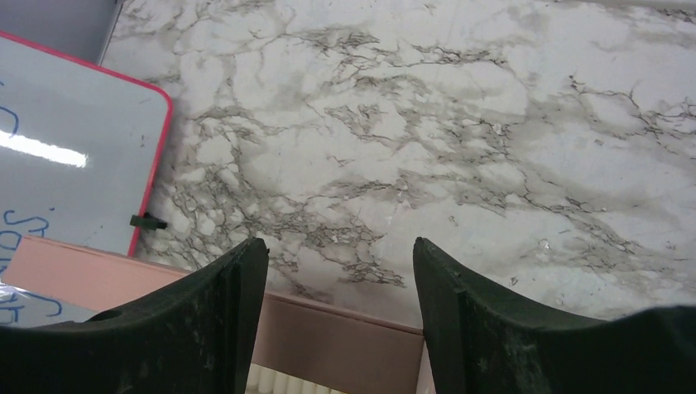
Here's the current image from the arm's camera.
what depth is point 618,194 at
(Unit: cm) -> 32.0 centimetres.
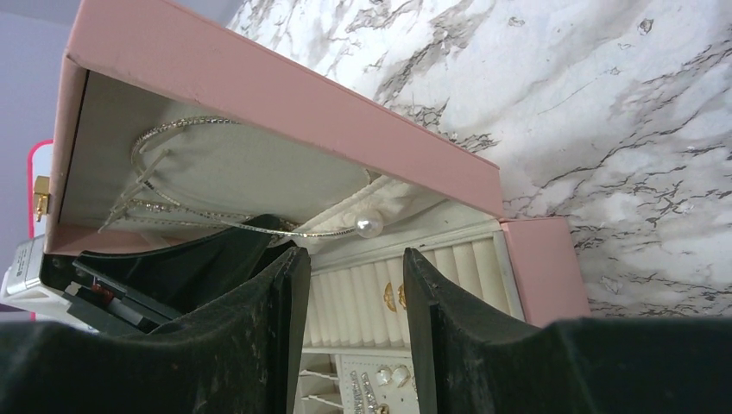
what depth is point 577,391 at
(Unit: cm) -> 3.1 centimetres.
